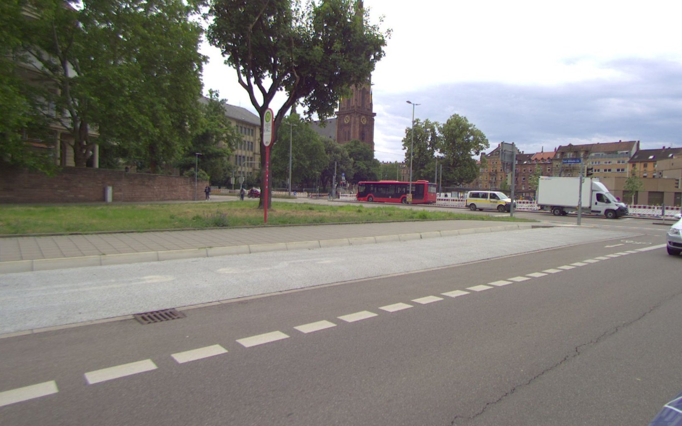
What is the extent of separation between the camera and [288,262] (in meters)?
8.82

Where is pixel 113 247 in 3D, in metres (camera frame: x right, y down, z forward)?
(-4.63, 0.67, 8.55)

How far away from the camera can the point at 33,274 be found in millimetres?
6797

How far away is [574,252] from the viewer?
11255mm

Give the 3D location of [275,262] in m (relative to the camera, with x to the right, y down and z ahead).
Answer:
(-1.34, 0.98, 8.58)

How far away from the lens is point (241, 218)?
14.3 meters

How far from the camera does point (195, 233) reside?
11.0m

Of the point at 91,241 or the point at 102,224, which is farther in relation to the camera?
the point at 102,224

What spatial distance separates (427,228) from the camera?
1449cm

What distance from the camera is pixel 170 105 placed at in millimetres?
32688

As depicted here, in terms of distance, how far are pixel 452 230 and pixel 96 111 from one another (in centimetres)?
2326

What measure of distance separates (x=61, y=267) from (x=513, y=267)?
8769mm

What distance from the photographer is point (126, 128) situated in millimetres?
26550

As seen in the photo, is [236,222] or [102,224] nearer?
[102,224]

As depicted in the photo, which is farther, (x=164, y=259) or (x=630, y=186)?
(x=630, y=186)

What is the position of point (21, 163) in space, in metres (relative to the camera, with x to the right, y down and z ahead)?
(-17.92, -2.70, 23.45)

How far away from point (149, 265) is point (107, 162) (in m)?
65.6

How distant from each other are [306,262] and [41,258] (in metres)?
4.71

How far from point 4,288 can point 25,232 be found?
162 inches

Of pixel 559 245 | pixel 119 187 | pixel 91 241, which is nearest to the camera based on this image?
pixel 91 241

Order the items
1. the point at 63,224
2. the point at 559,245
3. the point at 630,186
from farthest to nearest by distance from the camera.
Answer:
the point at 630,186, the point at 559,245, the point at 63,224

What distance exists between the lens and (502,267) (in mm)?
9182

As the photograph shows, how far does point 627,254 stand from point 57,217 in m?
15.6
